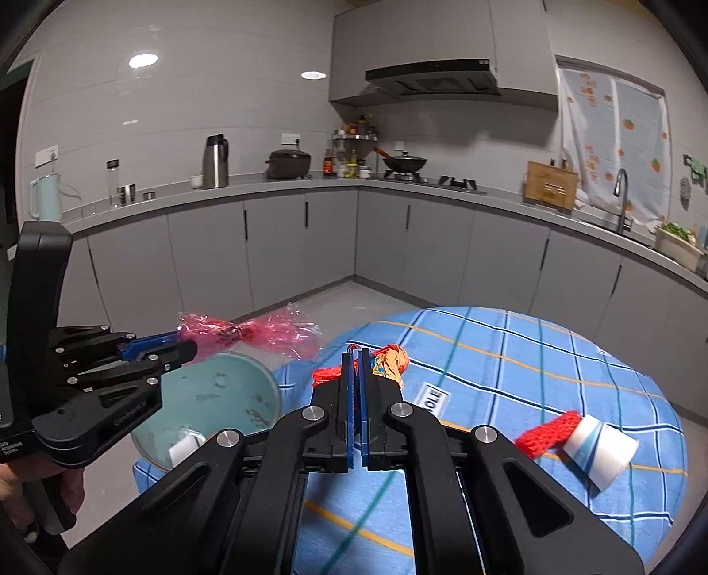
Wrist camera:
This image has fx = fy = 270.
what's the real distance point 529,235 to point 569,331
I need it in millimetres. Format: JSON
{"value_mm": 903}

what's the real distance point 440,314 to point 466,236
I need it in millimetres. Format: JSON
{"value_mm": 1072}

what's the real distance point 266,89 to point 369,419
I need it in millimetres. Format: JSON
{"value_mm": 2181}

Quick one: depth of point 529,235, in millimetres? Format: JSON
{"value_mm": 1134}

